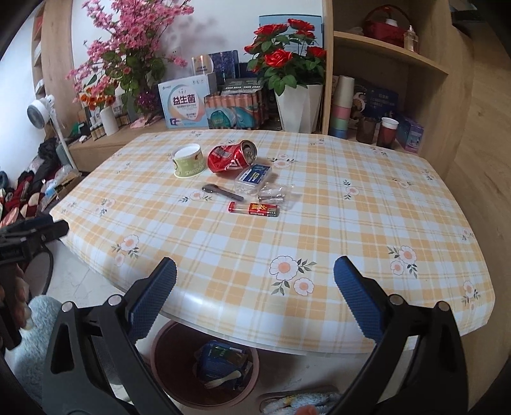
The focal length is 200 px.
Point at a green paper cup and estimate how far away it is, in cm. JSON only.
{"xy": [188, 160], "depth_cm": 41.9}
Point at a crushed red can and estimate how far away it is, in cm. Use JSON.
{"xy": [232, 157], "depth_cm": 38.4}
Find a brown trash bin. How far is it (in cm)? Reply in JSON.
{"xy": [166, 348], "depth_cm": 37.4}
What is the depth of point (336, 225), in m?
0.310
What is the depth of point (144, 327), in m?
0.065
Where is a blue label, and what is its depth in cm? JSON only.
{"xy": [254, 179], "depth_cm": 37.2}
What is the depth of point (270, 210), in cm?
33.1
